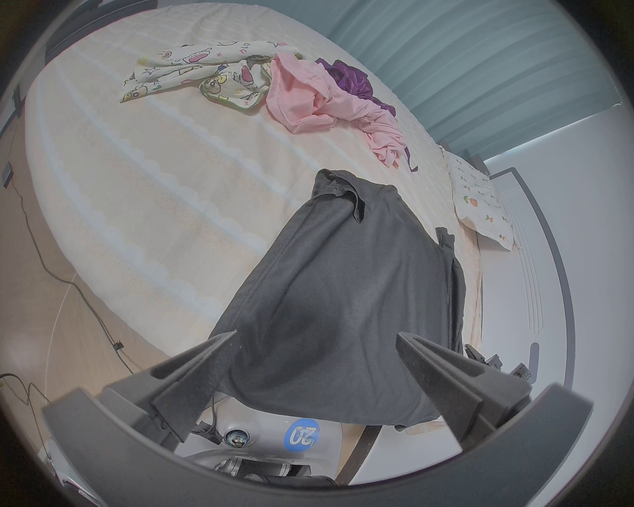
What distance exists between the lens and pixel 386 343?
0.232 m

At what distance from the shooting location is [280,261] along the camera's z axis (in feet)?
0.579

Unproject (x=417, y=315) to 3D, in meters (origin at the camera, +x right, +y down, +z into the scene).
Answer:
(0.196, 0.120, 0.291)

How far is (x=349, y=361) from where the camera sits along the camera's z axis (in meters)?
0.193

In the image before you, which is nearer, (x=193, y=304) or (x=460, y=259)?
(x=193, y=304)

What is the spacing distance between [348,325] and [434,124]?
1708 millimetres

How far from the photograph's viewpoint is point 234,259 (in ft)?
0.516

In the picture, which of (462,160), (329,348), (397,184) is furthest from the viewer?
(462,160)

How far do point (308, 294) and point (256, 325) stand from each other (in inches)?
2.50

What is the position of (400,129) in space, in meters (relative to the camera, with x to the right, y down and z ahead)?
(0.326, -0.481, 0.530)

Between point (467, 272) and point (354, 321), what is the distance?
0.701m

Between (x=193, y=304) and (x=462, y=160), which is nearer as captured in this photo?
(x=193, y=304)

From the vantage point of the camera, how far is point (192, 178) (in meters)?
0.148

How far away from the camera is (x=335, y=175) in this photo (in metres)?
0.240

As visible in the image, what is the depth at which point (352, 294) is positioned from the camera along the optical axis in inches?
8.59

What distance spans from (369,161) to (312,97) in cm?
16.9

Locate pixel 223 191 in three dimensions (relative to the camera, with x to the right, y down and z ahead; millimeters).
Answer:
(-100, -67, 164)

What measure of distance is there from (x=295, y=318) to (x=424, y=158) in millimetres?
768

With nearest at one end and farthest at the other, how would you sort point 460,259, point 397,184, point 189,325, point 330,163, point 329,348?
1. point 189,325
2. point 329,348
3. point 330,163
4. point 397,184
5. point 460,259

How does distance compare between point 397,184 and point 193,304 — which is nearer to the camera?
point 193,304

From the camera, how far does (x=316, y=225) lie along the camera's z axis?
0.209 meters

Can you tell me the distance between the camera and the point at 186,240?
13.5 cm

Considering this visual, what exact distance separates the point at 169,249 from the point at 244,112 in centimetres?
21.3
